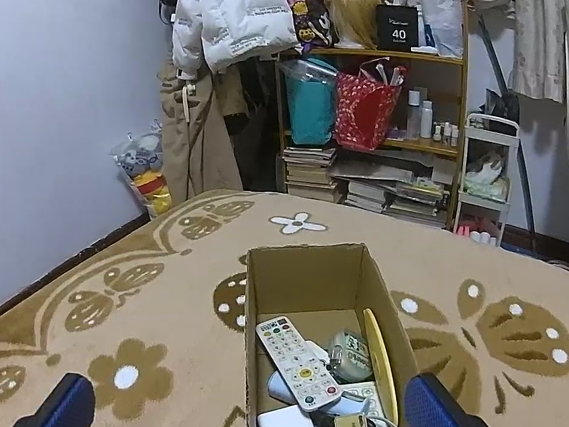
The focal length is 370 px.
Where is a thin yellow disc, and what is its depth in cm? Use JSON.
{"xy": [377, 351], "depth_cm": 36.7}
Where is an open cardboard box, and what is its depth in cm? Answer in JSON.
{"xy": [308, 273], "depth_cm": 45.0}
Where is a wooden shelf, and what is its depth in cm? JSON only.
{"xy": [422, 146], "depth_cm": 111.8}
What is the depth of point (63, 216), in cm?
127.5
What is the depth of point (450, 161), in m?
1.12
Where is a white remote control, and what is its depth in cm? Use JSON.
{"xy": [295, 364], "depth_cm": 36.5}
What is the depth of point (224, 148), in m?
1.37
